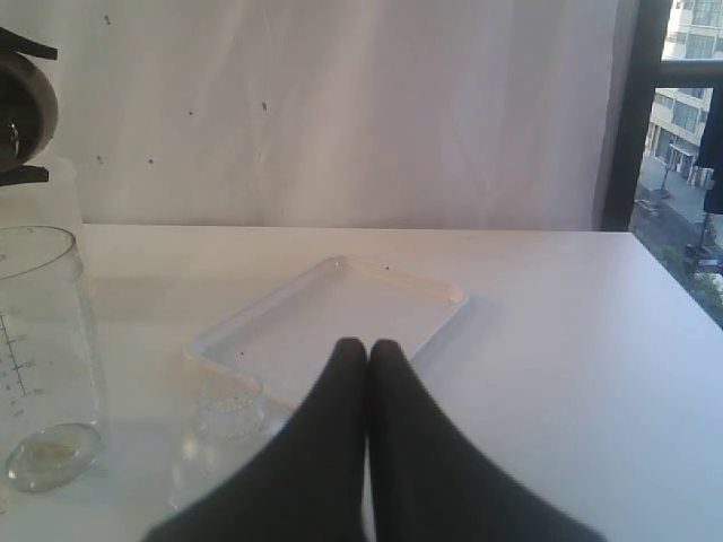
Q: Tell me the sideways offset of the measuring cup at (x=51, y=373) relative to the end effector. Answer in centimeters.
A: Relative to the jaws, the side-to-side position of the measuring cup at (x=51, y=373) is 18.4 cm left.
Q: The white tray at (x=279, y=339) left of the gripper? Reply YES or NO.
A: YES.
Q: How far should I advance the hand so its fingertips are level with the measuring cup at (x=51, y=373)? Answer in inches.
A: In the pointing direction, the distance still to close between the jaws and the measuring cup at (x=51, y=373) is 7.5 in.
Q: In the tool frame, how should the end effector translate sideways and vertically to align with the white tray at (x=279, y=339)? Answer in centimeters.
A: Aligning the claw with the white tray at (x=279, y=339) in gripper coordinates takes 7.1 cm left and 18.4 cm down.
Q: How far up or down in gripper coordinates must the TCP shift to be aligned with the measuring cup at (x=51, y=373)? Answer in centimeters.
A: In the gripper's own frame, the vertical correction needed to align with the measuring cup at (x=51, y=373) is 11.5 cm down.
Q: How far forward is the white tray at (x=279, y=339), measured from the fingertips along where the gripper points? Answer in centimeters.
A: Only counting the approach direction, the white tray at (x=279, y=339) is forward of the fingertip plane by 34.8 cm.
